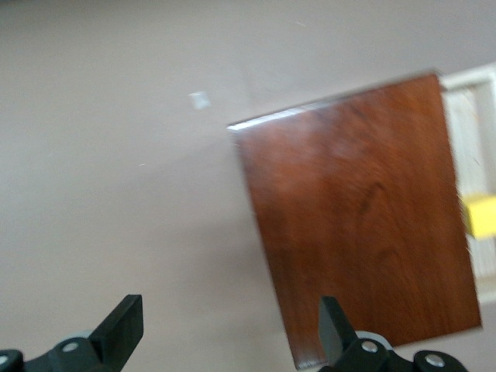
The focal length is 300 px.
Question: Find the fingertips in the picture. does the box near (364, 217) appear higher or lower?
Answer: Higher.

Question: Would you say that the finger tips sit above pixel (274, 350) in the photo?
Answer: Yes.

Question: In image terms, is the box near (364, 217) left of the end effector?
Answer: No.

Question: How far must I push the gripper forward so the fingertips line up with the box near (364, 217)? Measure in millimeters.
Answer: About 213 mm.

